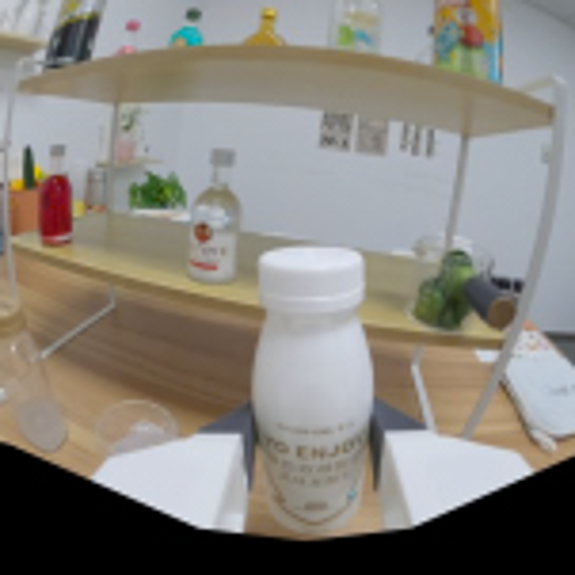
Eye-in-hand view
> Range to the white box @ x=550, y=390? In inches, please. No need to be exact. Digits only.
14
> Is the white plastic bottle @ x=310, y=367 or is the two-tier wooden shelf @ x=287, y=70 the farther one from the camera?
two-tier wooden shelf
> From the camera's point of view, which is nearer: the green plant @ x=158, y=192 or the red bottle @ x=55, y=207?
red bottle
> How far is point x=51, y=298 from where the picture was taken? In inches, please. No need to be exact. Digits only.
19
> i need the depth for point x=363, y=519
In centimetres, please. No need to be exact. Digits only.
22
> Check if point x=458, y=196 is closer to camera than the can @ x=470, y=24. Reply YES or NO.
NO.
